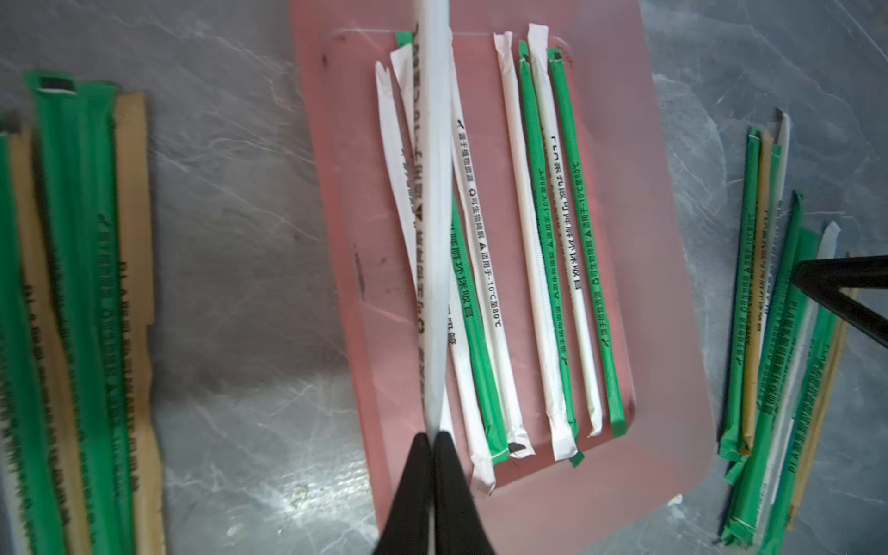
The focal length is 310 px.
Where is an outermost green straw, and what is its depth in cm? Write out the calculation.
Pixel: (562, 95)
Edges: (555, 48), (620, 435)
Apparent span = sqrt((620 - 555)^2 + (435 - 48)^2) = 392 px
Physical span ≈ 23.9 cm
Distance = focal length * physical span / apparent span = 310 * 23.9 / 392 = 18.9 cm
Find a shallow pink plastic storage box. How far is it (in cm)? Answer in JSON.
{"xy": [553, 507], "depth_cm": 17.0}
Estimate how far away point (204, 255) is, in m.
0.146
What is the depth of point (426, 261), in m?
0.079
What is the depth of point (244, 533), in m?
0.144
